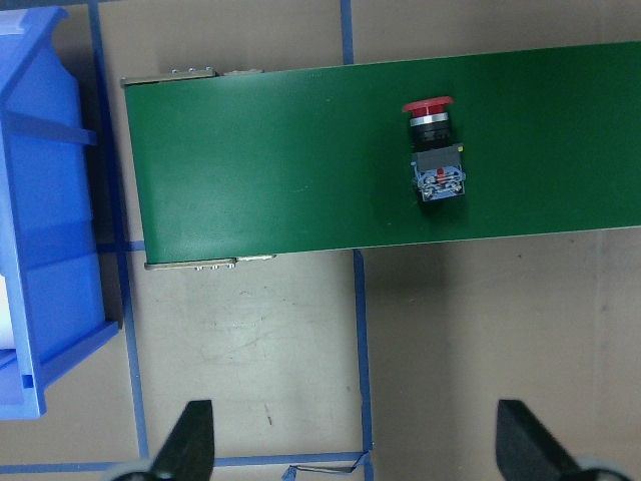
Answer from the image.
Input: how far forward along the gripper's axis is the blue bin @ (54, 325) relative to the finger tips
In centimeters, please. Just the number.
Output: 21.9
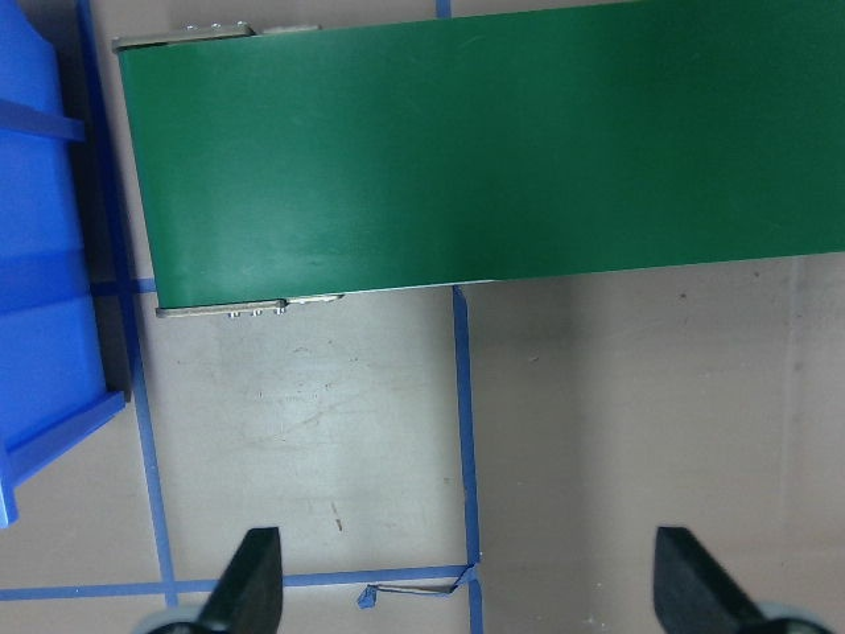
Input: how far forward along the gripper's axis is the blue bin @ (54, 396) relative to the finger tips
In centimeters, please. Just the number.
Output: 22.0
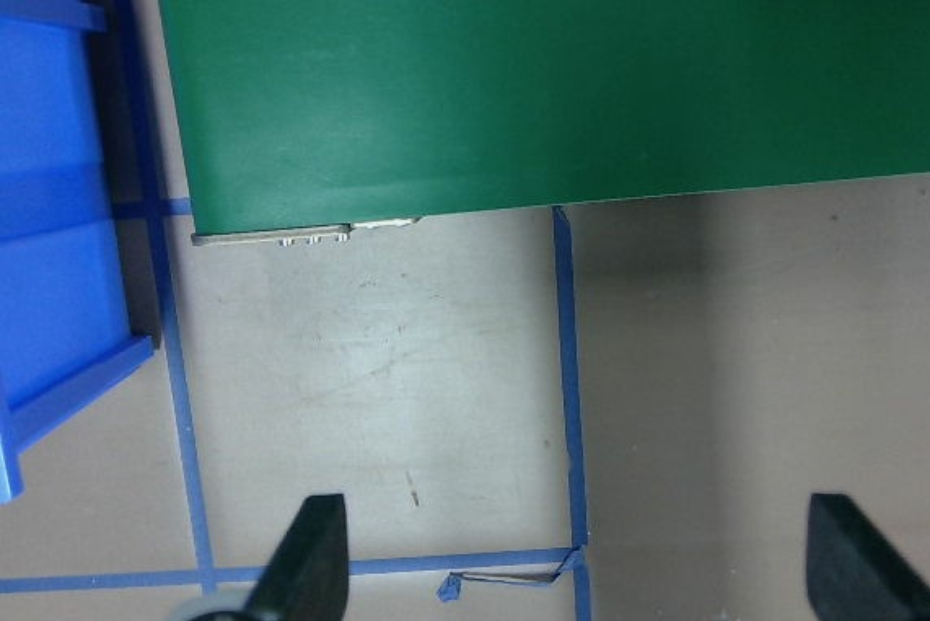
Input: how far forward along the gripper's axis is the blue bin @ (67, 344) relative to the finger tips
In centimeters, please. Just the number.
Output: 22.3
